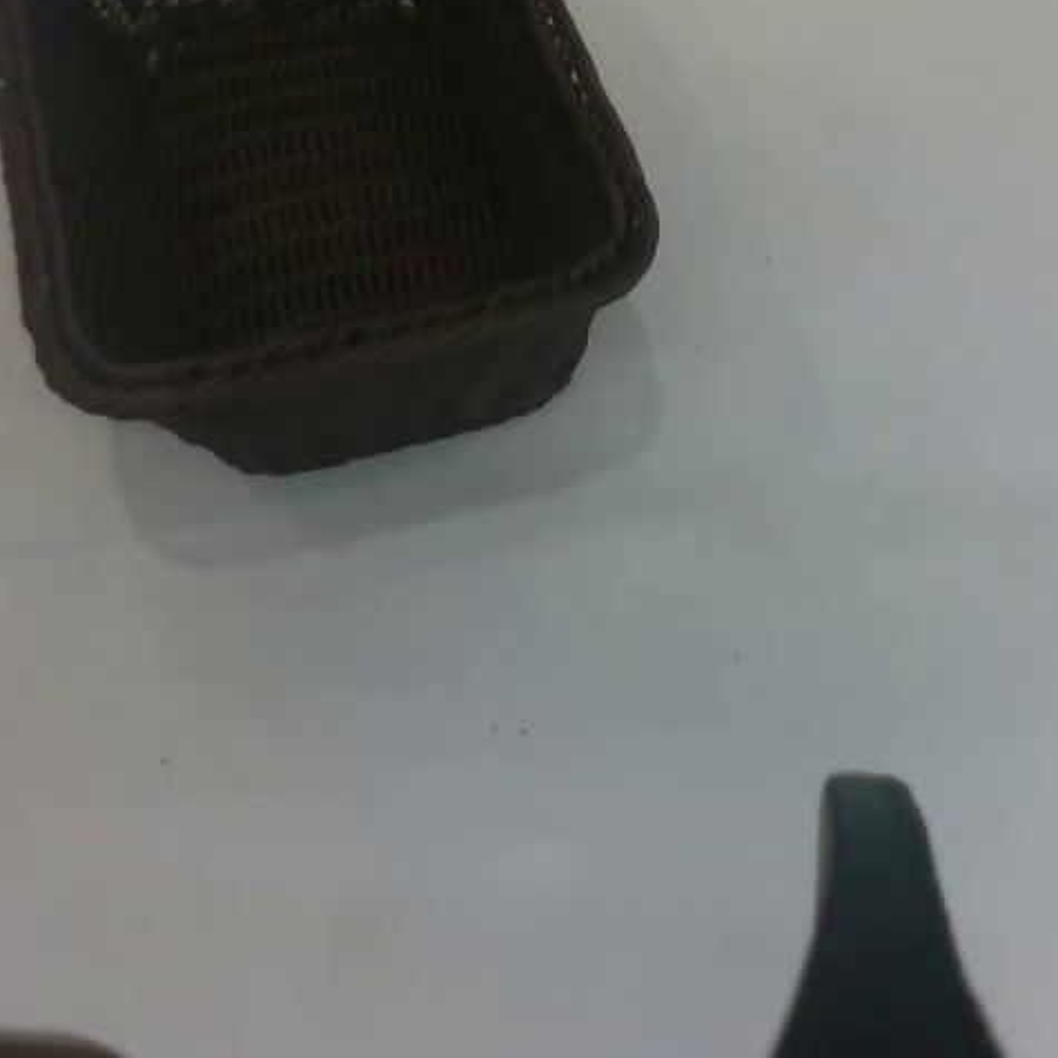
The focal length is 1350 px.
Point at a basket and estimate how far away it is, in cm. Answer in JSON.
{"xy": [326, 223], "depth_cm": 56.6}
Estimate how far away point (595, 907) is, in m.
0.43
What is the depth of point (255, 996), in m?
0.41
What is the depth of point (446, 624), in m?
0.48
